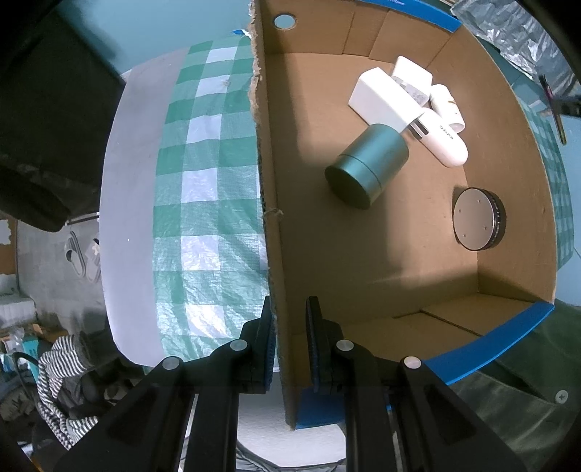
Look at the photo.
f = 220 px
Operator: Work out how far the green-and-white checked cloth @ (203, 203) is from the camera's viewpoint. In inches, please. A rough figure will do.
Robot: 7
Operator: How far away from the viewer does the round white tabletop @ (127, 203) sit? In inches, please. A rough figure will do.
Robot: 7
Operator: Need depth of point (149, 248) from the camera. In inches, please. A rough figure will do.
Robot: 7
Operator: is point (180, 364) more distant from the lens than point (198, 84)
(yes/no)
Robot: No.
